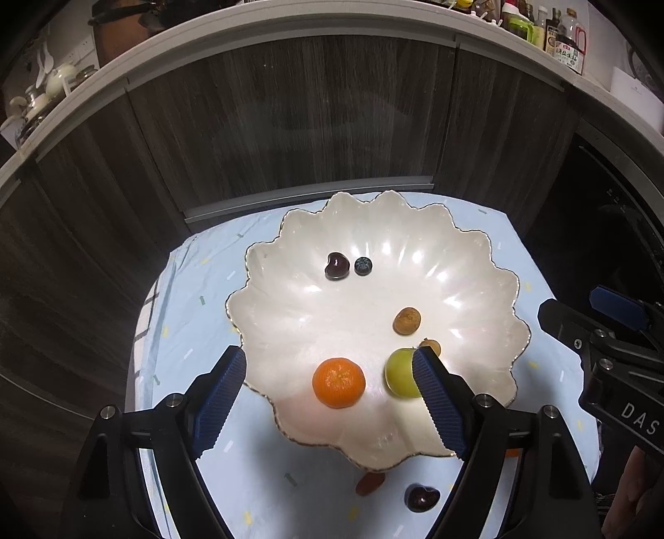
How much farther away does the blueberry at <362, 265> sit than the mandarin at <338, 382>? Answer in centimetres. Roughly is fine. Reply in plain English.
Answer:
I'd say 10 centimetres.
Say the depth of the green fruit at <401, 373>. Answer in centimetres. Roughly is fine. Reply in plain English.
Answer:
I'd say 20 centimetres.
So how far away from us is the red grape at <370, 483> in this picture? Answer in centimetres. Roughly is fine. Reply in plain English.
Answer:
It's roughly 17 centimetres from the lens.
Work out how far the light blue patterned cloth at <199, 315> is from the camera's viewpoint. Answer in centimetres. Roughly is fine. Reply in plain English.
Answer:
About 28 centimetres from the camera.
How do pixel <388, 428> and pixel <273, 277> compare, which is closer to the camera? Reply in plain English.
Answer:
That's pixel <388, 428>.
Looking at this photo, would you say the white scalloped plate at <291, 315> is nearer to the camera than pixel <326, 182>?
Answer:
yep
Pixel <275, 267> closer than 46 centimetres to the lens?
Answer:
yep
